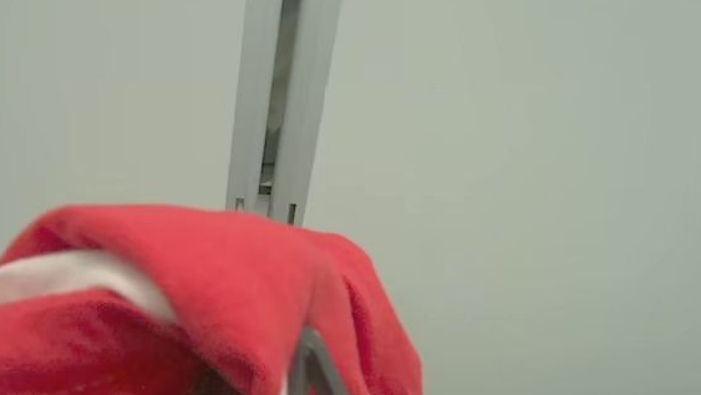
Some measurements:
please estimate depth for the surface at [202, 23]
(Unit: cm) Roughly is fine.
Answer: 61
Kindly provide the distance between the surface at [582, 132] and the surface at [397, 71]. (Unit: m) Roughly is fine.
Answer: 0.22
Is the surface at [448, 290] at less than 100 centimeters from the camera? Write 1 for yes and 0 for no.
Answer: 1
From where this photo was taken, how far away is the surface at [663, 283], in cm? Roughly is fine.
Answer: 83
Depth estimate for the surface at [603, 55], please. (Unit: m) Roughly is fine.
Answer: 0.73
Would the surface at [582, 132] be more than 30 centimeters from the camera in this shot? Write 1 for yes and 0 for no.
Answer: 1
